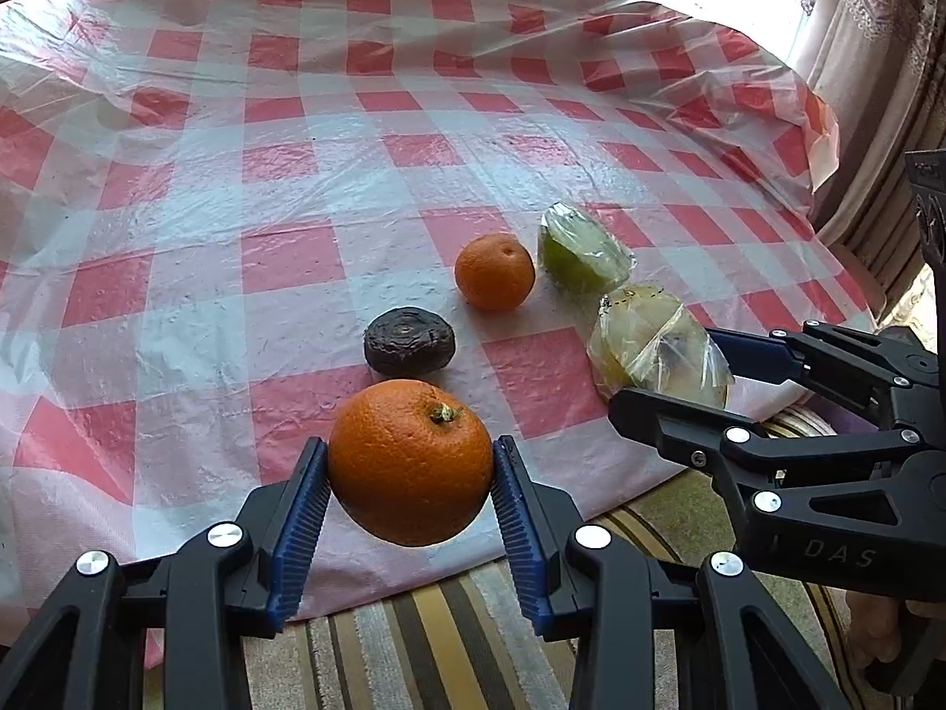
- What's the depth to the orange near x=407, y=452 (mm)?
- 101 millimeters
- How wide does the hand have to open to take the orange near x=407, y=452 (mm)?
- 41 millimeters
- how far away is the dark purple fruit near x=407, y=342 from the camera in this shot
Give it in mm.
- 189 millimeters
